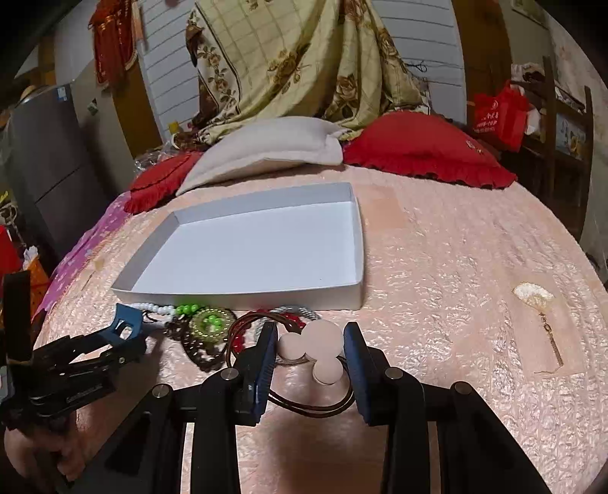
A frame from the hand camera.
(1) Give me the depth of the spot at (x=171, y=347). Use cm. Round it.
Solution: about 21 cm
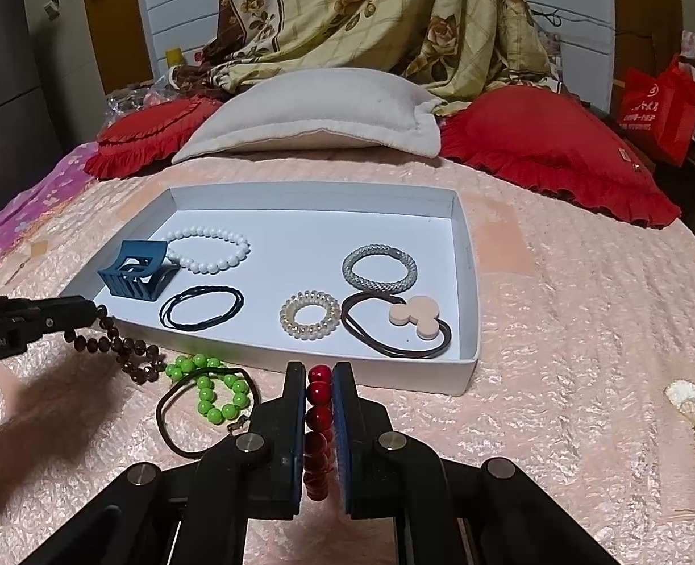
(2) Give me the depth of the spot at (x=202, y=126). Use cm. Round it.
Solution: about 52 cm
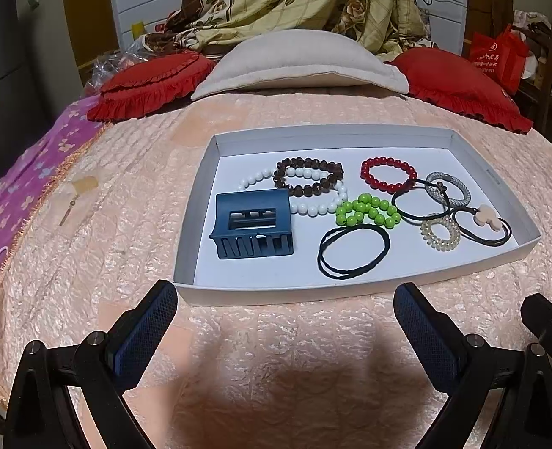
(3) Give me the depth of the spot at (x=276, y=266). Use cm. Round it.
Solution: about 21 cm
